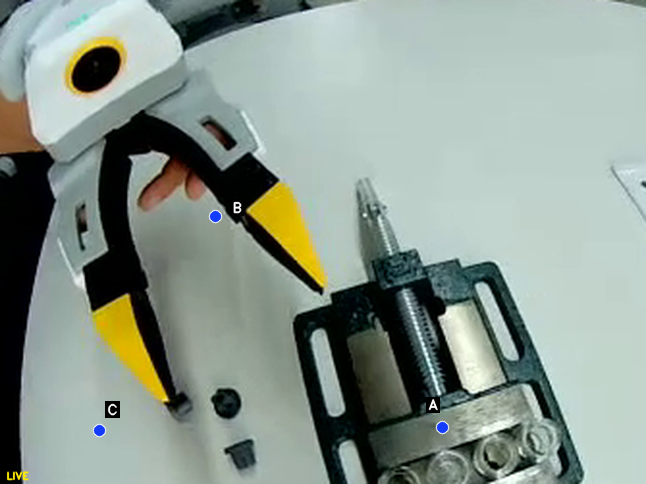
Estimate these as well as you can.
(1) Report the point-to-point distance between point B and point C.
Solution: Approx. 191 millimetres.
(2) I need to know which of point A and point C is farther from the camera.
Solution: Point C.
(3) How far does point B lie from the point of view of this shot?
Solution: Approx. 336 millimetres.
